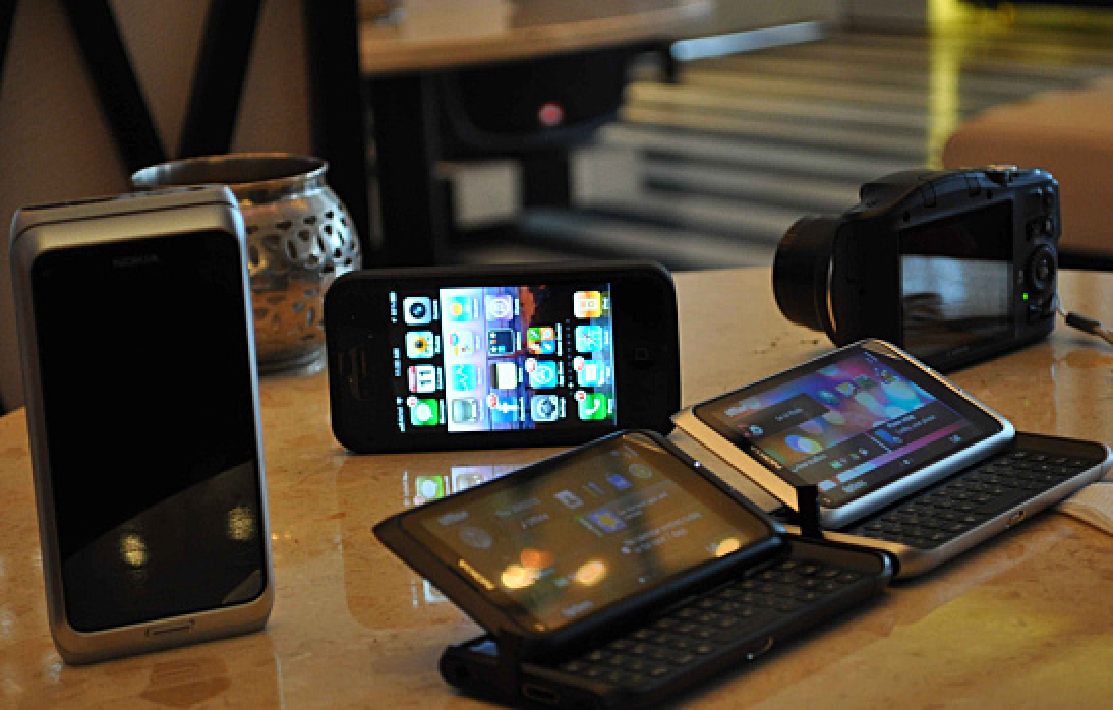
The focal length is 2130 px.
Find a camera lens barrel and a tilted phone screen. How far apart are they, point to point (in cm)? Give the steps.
Camera lens barrel: at (806, 271), depth ≈ 79.7 cm
Tilted phone screen: at (151, 428), depth ≈ 60.3 cm
Gap across the image ≈ 21.5 cm
Depth gap = 79.7 - 60.3 = 19.4 cm
Total distance = √(gap across the image² + depth gap²) = √(21.5² + 19.4²) = 29.0 cm
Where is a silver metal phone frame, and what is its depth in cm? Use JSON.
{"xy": [867, 499], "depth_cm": 64.8}
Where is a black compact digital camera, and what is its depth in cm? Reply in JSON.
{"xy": [930, 263], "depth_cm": 78.9}
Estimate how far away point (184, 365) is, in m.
0.60
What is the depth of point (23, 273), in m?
0.58
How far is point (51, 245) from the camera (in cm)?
57.8
